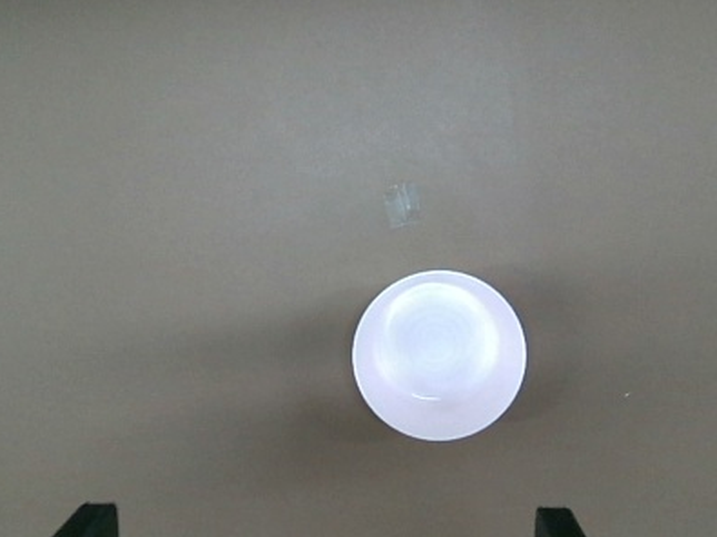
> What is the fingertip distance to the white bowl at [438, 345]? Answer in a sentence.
The distance from the fingertips to the white bowl is 369mm.
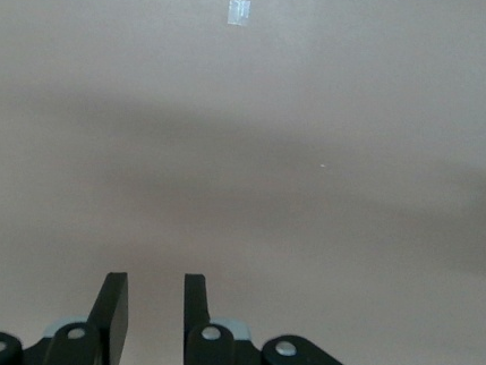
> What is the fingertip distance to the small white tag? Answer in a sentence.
The distance from the fingertips to the small white tag is 427mm.
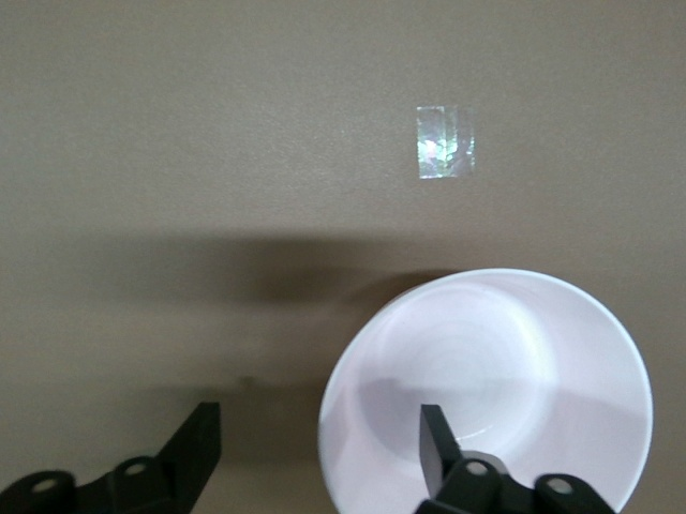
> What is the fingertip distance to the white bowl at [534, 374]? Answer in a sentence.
The distance from the fingertips to the white bowl is 97mm.
